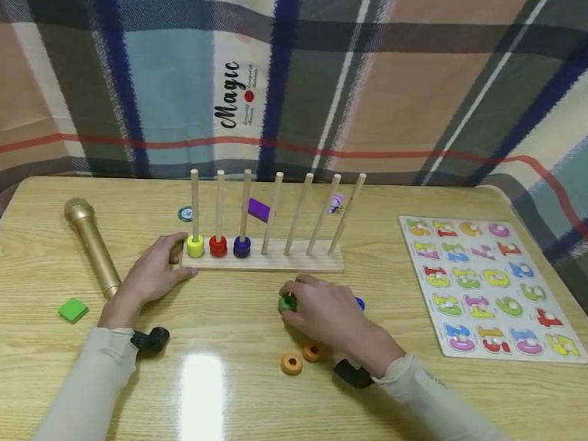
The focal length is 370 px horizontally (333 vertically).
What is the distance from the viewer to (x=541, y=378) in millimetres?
568

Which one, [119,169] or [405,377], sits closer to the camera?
[405,377]

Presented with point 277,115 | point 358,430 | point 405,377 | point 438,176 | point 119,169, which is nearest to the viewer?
point 405,377

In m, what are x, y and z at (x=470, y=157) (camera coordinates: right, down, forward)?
(0.328, -0.132, 0.753)

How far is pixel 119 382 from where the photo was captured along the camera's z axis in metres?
0.417

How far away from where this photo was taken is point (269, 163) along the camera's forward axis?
0.752 metres

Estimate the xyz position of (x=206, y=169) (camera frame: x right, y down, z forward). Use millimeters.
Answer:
(-177, -114, 735)

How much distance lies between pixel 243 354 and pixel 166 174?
0.423m

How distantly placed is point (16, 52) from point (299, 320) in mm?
593

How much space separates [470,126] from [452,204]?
0.573 feet

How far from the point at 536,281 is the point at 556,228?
11.2 cm

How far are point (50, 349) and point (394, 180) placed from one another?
70.2cm

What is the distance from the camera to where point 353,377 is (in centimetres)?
47.6

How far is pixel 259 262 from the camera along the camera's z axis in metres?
0.623

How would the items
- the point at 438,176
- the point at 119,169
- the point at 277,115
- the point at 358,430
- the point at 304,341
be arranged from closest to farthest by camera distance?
the point at 358,430 → the point at 304,341 → the point at 277,115 → the point at 119,169 → the point at 438,176

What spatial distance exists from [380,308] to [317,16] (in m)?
0.478

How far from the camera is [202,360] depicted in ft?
1.656

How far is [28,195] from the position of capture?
63.8 cm

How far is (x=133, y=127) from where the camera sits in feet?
2.049

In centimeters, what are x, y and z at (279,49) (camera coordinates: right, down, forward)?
(-2.3, -27.5, 54.1)

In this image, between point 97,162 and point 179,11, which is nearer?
point 179,11

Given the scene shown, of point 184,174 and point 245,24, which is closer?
point 245,24

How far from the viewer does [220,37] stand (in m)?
0.543
